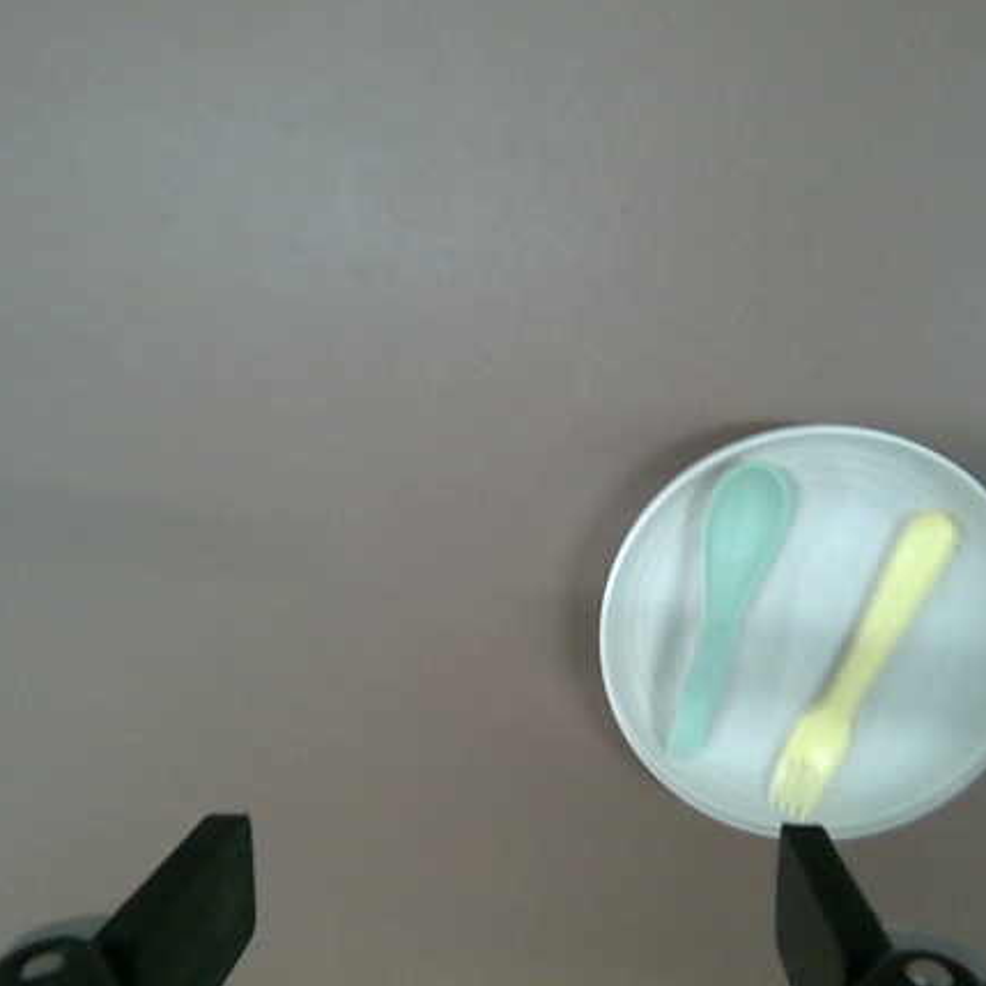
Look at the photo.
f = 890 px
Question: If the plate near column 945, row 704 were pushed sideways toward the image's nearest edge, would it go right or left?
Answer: right

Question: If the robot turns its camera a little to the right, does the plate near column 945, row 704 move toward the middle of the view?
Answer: yes

